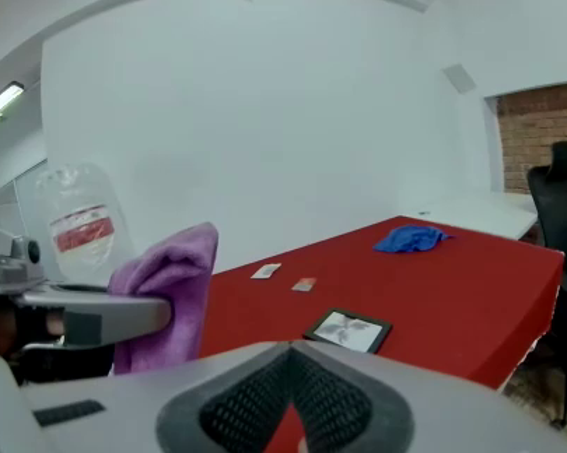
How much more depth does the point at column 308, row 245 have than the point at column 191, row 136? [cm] Approx. 19.5cm
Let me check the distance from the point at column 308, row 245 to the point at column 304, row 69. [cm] Approx. 82.9cm
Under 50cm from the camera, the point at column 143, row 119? No
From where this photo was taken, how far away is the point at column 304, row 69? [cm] Approx. 85.7cm
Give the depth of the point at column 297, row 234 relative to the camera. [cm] Approx. 96.7cm
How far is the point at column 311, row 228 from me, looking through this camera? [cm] Approx. 98.0cm
